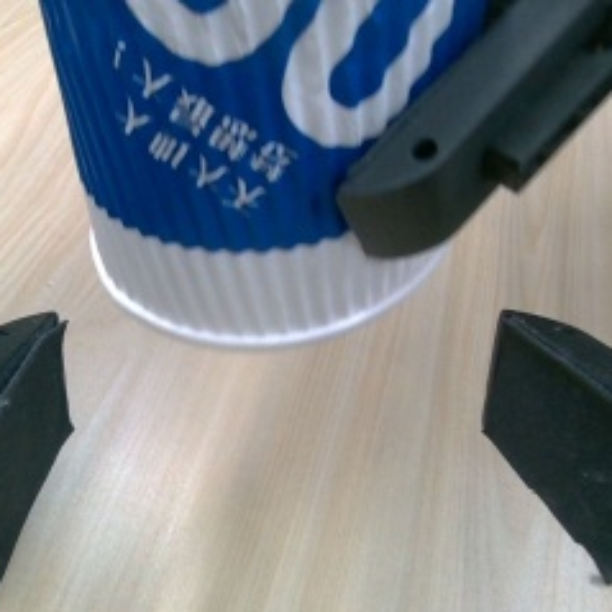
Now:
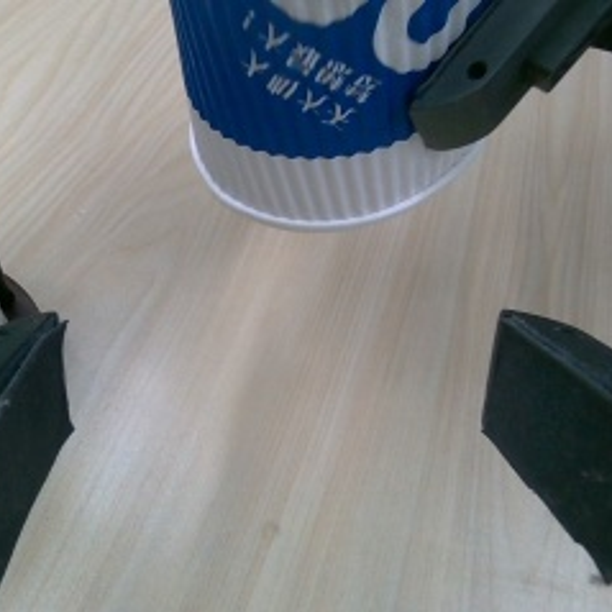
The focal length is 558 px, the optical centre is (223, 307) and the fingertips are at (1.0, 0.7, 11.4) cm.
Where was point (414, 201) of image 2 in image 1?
[357, 320]
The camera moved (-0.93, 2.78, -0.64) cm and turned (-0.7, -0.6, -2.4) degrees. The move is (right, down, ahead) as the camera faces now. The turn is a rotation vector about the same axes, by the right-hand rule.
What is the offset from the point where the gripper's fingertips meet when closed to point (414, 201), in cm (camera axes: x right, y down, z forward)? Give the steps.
In image 1: (357, 320)
Lens distortion: small
Without the rotation = (357, 320) rotated by (0.7, 0.6, 2.4) degrees = (363, 319)
Disparity in y = 319 − 201 = 118 px
Pixels from centre = 319 − 307 = 12 px
Depth = (focal length × move down − pixels from centre × move ahead) / disparity = (558 × 2.78 − 12 × (-0.64)) / 118 = (1551.24 − (-7.68)) / 118 = 1558.92 / 118 = 13.2 cm
Right of the camera = (x − centre x) × depth / focal length = (414 − 223) × 13.2 / 558 = 4.5 cm
Down from the camera = (y − centre y) × depth / focal length = (201 − 307) × 13.2 / 558 = -2.5 cm
From the fingertips = (right, down, depth) − fingertips = (4.5, -2.5, 13.2) − (1.0, 0.7, 11.4) = (3.5, -3.2, 1.8) cm
Is that point where the fingertips would close? no
